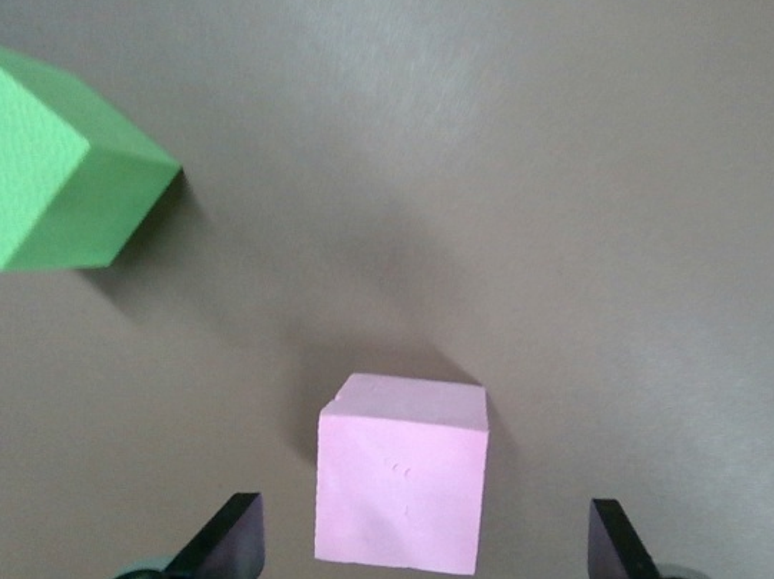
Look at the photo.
Prompt: After mirroring the image left-to-right, would the green block at pixel [83, 175] sit to the left or right of the pink block at pixel [402, 442]? Answer in JSON.
Response: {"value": "right"}

Prompt: Which side of the green block at pixel [83, 175], right or left from the camera's view, is nearer to the pink block at pixel [402, 442] for a hand to reach in? Answer in JSON.
Response: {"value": "right"}

